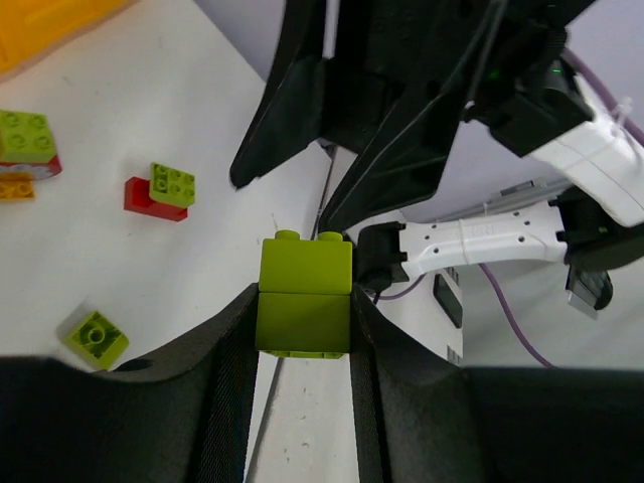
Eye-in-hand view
Q1. Teleop here, how wide is the lego at (95, 339) so I can set the jaws (meters)? Leave out the unit.
A1. 0.046

Q2. the lego at (95, 339) vs the small red plastic brick at (139, 201), which is further away
A2. small red plastic brick

Q3. If I'm looking through this camera, how far away is the lime green brick at (25, 135) (meters)? Leave out the unit.
A3. 0.283

